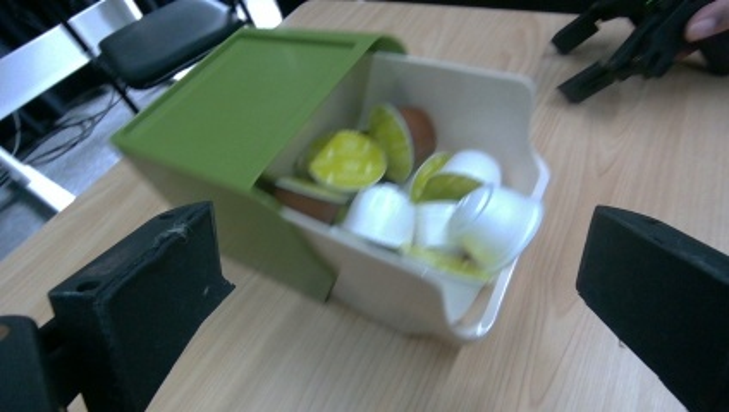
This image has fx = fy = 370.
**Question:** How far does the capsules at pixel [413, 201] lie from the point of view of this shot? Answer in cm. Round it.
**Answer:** 25 cm.

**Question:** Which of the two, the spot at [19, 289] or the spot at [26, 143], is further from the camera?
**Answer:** The spot at [26, 143].

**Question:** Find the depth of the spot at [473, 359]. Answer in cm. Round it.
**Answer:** 23 cm.

